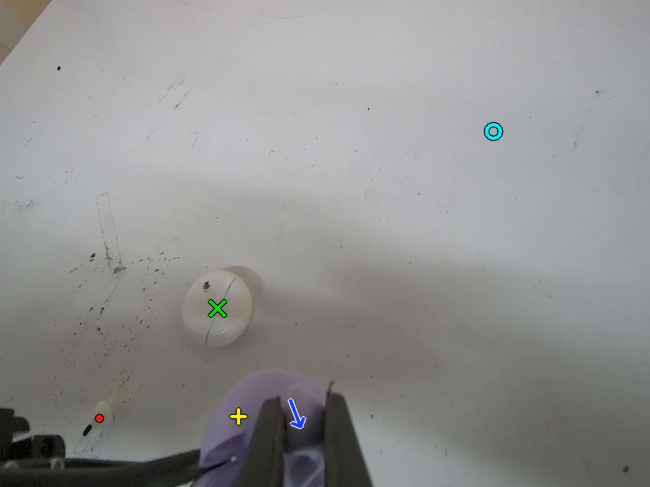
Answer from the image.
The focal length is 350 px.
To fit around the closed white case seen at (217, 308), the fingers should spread 0.051 m.
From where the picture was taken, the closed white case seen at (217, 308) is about 0.238 m away.
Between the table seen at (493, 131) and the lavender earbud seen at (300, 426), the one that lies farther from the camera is the table.
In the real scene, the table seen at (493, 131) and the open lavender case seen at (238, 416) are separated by 0.267 m, point to point.
